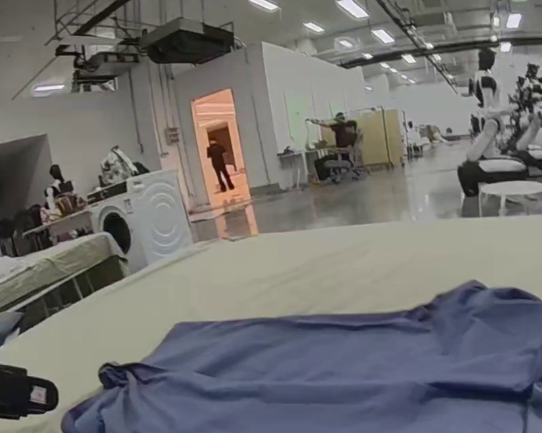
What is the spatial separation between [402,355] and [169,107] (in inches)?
348.48

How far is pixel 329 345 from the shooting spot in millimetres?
480

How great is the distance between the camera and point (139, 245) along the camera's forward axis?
2.920m

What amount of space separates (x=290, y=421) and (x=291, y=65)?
870.4 cm

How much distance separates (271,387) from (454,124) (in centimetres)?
782.9

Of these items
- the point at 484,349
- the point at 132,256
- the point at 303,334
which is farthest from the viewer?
the point at 132,256

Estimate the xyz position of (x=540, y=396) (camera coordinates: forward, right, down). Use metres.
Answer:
(0.231, 0.211, 0.145)

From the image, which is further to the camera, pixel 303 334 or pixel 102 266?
pixel 102 266

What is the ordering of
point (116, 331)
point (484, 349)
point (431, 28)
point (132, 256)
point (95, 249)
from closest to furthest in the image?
point (484, 349) < point (116, 331) < point (95, 249) < point (132, 256) < point (431, 28)

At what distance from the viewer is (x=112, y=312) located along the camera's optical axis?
91.6cm

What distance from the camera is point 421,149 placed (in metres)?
7.316

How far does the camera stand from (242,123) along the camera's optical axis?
8.075m

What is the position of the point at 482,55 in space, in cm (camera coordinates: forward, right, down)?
(342.8, 203.0, -178.7)

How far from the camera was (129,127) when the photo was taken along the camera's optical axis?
8224mm

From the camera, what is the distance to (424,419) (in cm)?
28.0

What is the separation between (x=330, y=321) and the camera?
0.541 meters

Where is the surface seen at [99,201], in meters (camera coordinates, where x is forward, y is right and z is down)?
(3.035, -1.399, -0.158)

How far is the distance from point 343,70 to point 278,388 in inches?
338.64

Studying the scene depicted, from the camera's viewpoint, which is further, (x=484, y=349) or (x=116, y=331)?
(x=116, y=331)

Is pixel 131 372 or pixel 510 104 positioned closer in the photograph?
pixel 131 372

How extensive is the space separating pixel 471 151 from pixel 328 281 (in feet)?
11.806

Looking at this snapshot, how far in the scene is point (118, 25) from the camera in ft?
23.836

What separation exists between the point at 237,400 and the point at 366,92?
8.360 m
